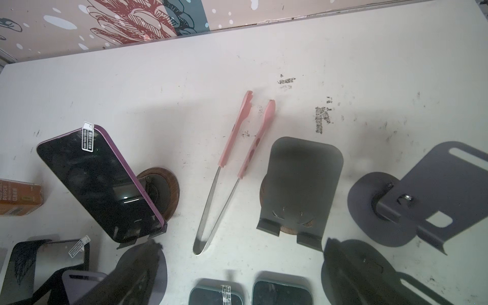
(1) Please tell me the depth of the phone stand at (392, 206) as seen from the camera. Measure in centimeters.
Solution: 17.2 cm.
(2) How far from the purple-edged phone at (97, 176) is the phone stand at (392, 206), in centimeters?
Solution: 31.5 cm.
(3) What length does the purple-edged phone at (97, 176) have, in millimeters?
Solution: 145 mm.
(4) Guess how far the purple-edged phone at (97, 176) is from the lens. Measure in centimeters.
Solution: 19.1 cm.
